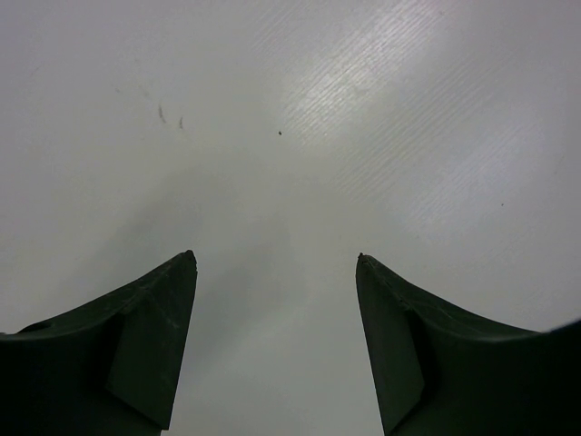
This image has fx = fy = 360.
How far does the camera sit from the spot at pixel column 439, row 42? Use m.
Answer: The spot at pixel column 439, row 42 sits about 0.291 m away.
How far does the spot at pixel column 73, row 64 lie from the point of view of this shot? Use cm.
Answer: About 27.3 cm from the camera.
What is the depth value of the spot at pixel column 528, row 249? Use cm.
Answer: Maybe 33.2 cm.
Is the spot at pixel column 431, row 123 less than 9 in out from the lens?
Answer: no
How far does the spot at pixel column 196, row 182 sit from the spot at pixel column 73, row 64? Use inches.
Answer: Best guess: 5.1 in.
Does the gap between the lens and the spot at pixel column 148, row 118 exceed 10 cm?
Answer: yes
